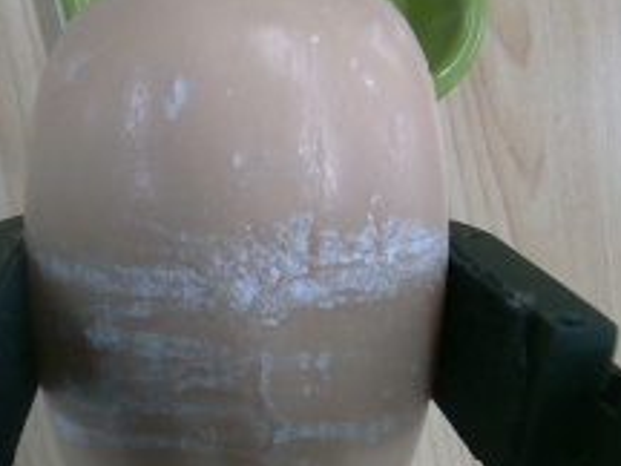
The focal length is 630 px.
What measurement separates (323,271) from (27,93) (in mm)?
119

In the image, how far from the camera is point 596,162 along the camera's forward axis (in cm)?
20.5

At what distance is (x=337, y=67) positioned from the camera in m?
0.066

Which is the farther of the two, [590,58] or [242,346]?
[590,58]

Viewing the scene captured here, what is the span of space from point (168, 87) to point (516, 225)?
0.159m

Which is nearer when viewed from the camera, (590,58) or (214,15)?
(214,15)

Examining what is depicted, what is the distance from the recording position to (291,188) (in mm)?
64

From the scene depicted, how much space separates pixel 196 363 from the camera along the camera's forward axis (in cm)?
6.6

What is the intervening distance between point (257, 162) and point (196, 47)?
0.044 feet

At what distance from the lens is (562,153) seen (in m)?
0.202

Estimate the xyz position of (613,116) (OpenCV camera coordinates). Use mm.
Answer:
(87, -34, 204)

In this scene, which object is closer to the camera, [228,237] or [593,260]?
[228,237]

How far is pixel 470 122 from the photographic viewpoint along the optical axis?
0.192 meters

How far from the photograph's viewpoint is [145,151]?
0.205 feet

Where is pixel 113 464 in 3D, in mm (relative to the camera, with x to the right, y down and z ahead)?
(-23, 27, 70)

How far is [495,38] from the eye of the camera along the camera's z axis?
0.622 ft
